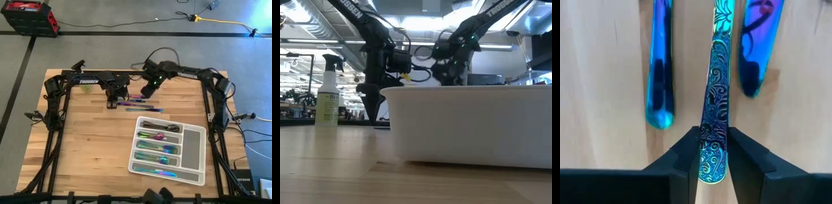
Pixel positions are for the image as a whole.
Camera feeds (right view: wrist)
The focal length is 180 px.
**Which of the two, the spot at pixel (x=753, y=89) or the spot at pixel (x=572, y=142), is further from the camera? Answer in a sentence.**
That's the spot at pixel (x=572, y=142).

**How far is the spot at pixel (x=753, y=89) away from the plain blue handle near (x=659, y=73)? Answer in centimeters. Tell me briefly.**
Around 5.9 centimeters.

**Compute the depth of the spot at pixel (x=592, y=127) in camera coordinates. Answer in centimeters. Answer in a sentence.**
It's about 13.0 centimeters away.

